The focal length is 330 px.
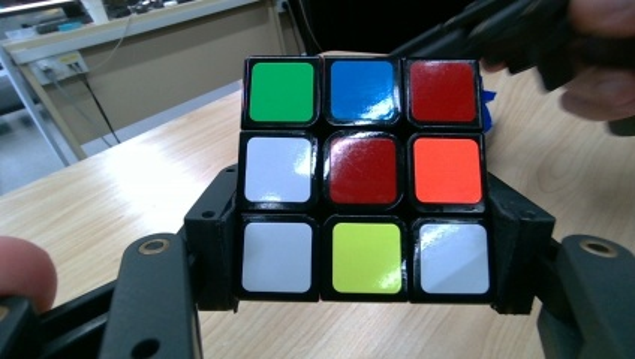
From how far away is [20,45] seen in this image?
1132 millimetres

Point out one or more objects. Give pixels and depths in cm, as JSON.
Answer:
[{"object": "cube", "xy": [363, 180], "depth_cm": 8.2}]

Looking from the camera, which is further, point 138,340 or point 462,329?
point 462,329

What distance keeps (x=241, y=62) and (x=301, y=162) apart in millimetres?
1773

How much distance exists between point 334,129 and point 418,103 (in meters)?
0.022

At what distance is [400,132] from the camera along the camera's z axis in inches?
3.28

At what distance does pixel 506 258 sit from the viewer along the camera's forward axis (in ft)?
0.244

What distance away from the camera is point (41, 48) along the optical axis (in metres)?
1.160

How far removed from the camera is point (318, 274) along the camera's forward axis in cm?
8.0

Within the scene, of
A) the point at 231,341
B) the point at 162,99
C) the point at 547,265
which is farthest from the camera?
the point at 162,99

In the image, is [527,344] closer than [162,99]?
Yes

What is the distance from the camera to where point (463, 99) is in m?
0.082

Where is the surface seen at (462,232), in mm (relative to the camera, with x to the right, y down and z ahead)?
(36, 13, 80)

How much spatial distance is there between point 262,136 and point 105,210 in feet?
1.009

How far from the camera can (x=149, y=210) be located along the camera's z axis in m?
0.306

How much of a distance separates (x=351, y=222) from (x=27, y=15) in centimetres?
201.6

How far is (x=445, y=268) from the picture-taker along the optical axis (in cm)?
7.9

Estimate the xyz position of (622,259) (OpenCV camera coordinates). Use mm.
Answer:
(59, 16, 63)
